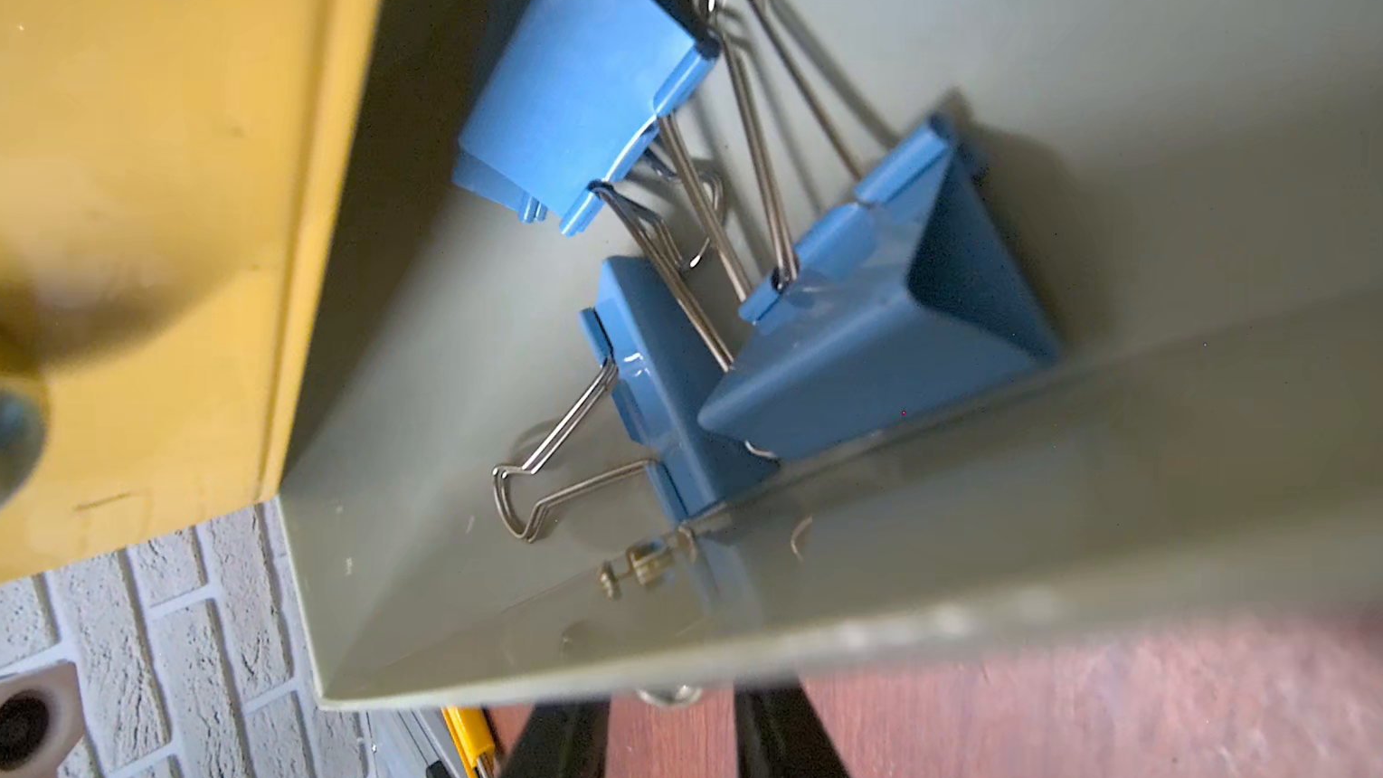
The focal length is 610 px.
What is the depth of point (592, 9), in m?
0.101
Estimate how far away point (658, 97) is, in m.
0.107
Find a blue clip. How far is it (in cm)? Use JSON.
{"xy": [604, 60], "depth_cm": 10.6}
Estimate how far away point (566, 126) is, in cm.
11.7
